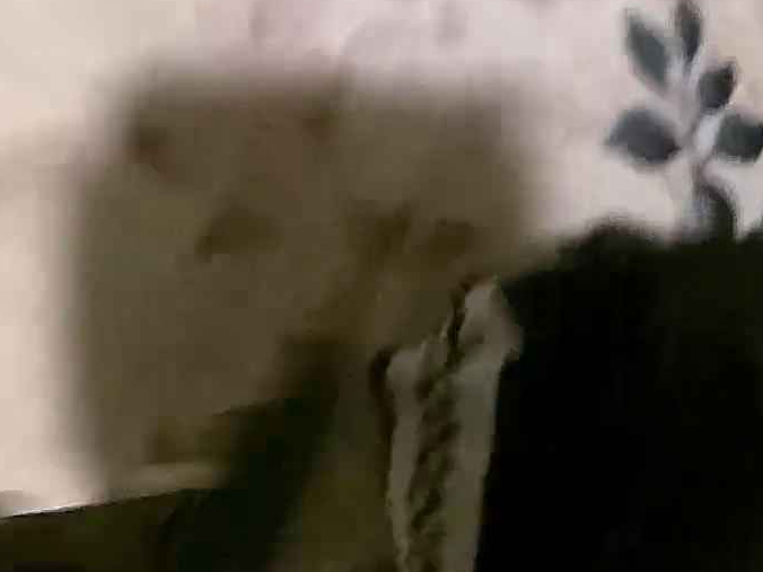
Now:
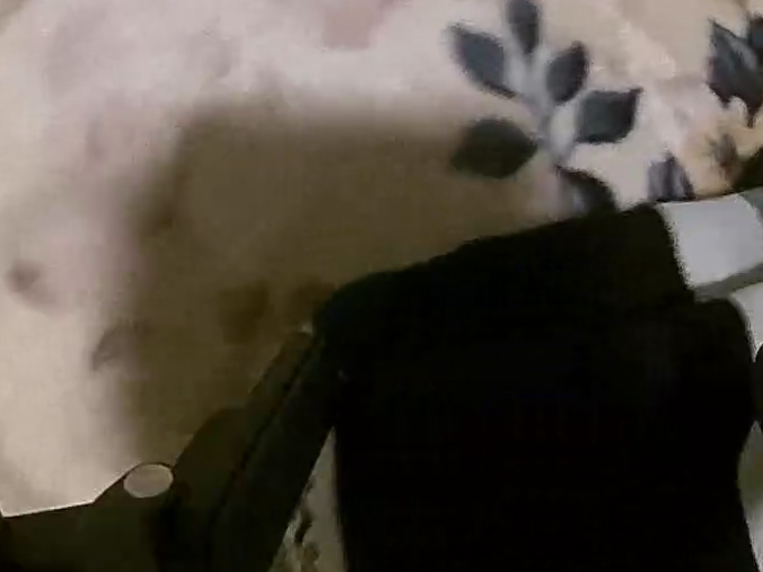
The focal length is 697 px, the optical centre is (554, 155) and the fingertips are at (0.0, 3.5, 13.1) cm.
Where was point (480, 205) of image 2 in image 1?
[623, 189]
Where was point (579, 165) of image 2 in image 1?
[713, 175]
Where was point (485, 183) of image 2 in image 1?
[631, 168]
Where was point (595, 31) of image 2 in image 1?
[744, 55]
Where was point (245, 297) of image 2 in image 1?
[384, 221]
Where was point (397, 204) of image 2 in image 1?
[550, 167]
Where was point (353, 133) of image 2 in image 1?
[520, 86]
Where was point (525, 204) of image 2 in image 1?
[661, 199]
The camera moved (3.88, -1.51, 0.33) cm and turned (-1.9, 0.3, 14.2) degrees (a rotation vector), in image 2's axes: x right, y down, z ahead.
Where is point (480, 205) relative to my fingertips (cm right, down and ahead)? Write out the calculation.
In image 1: (623, 189)
Lens distortion: small
With the camera's turn undone = (623, 189) rotated by (1.9, -0.3, -14.2) degrees = (623, 149)
Parallax in x = 623 − 480 = 143 px
Pixels from centre = 623 − 554 = 69 px
Depth = (focal length × move right − pixels from centre × move ahead) ÷ parallax = (697 × 3.88 − 69 × 0.33) ÷ 143 = (2704.36 − 22.77) ÷ 143 = 2681.59 ÷ 143 = 18.8 cm
Right of the camera = (x − centre x) × depth ÷ focal length = (480 − 554) × 18.8 ÷ 697 = -2.0 cm
Down from the camera = (y − centre y) × depth ÷ focal length = (205 − 155) × 18.8 ÷ 697 = 1.3 cm
Offset = (right, down, depth) − fingertips = (-2.0, 1.3, 18.8) − (0.0, 3.5, 13.1) = (-2.0, -2.2, 5.7) cm
Would the fingertips close on that exact spot? no
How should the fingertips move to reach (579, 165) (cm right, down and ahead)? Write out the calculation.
In image 1: (713, 175)
Lens distortion: small
With the camera's turn undone = (713, 175) rotated by (1.9, -0.3, -14.2) degrees = (706, 113)
Parallax in x = 706 − 579 = 127 px
Pixels from centre = 706 − 554 = 152 px
Depth = (focal length × move right − pixels from centre × move ahead) ÷ parallax = (697 × 3.88 − 152 × 0.33) ÷ 127 = (2704.36 − 50.16) ÷ 127 = 2654.2 ÷ 127 = 20.9 cm
Right of the camera = (x − centre x) × depth ÷ focal length = (579 − 554) × 20.9 ÷ 697 = 0.7 cm
Down from the camera = (y − centre y) × depth ÷ focal length = (165 − 155) × 20.9 ÷ 697 = 0.3 cm
Offset = (right, down, depth) − fingertips = (0.7, 0.3, 20.9) − (0.0, 3.5, 13.1) = (0.7, -3.2, 7.8) cm
Would the fingertips close on that exact spot? no
